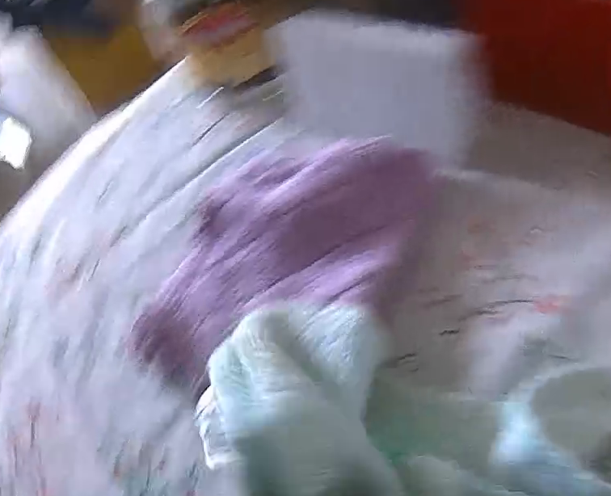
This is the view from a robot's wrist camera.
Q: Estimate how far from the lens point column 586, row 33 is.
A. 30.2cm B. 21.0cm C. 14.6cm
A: B
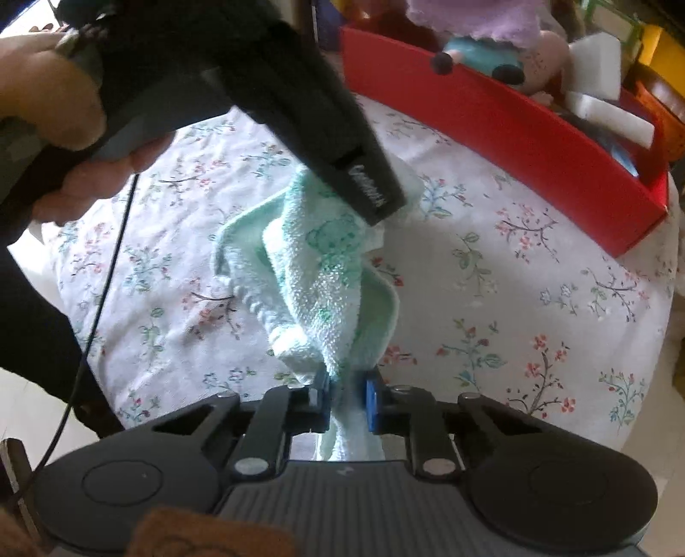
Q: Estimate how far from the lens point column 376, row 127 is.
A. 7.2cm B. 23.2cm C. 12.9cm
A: B
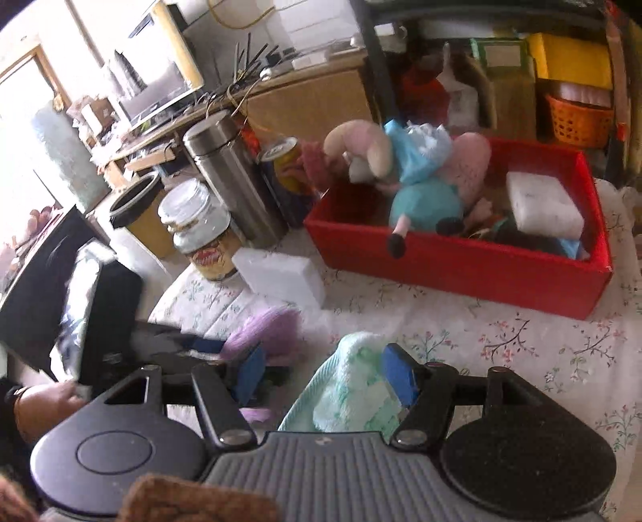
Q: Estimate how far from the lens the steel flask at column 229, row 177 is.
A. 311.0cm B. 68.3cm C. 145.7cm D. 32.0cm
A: D
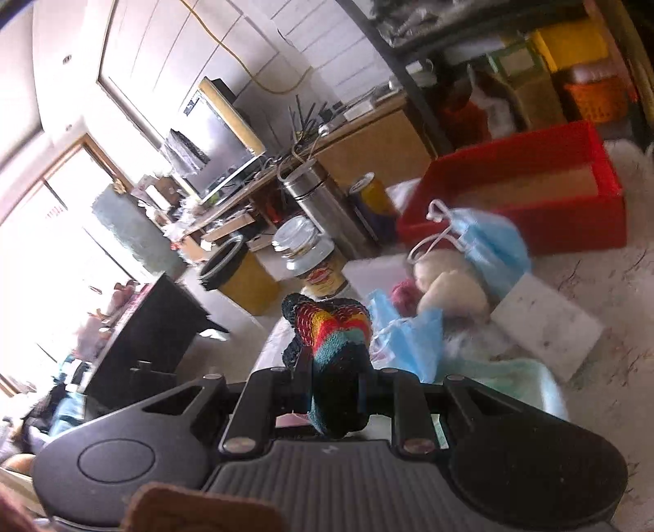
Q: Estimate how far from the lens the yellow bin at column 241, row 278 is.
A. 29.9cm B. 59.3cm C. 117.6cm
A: C
